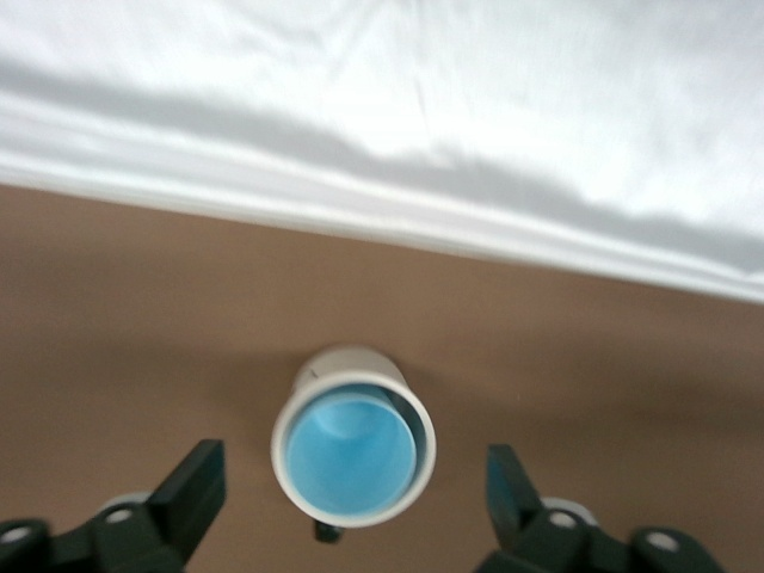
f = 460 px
Distance from the fingertips to the white mug near (x=347, y=359): 14 cm.
Relative to my fingers, the blue cup near (x=350, y=456) is on my left.
The fingertips would draw level with the blue cup near (x=350, y=456) after a forward move of 14 cm.
